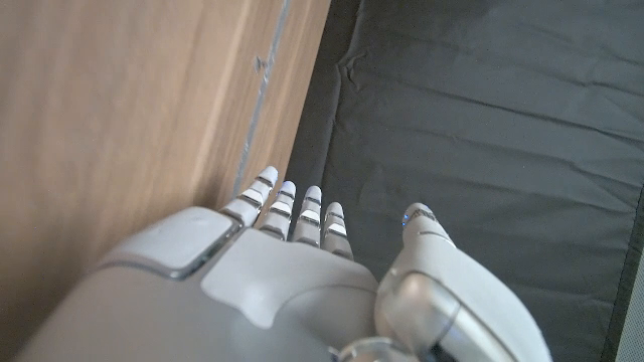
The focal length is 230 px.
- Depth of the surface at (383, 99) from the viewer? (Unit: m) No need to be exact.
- around 0.54 m
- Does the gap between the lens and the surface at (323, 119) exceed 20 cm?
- yep
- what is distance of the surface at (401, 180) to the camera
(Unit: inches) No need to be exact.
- around 22 in
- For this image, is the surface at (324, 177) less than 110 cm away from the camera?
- yep
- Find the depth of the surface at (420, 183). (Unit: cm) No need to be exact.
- around 56 cm
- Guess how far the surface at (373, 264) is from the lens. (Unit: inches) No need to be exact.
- around 22 in
